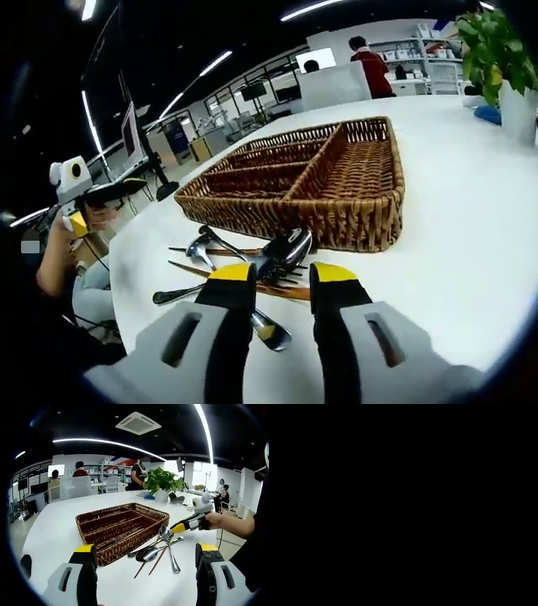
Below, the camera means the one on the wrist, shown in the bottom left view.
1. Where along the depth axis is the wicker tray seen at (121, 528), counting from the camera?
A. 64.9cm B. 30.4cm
B
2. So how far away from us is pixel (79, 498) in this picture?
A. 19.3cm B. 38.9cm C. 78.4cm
C
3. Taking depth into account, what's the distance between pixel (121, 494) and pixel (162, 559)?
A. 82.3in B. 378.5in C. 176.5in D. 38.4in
D
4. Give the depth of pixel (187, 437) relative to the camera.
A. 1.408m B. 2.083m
B
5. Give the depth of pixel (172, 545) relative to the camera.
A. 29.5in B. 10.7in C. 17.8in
B
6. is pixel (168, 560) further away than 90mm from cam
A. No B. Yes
B
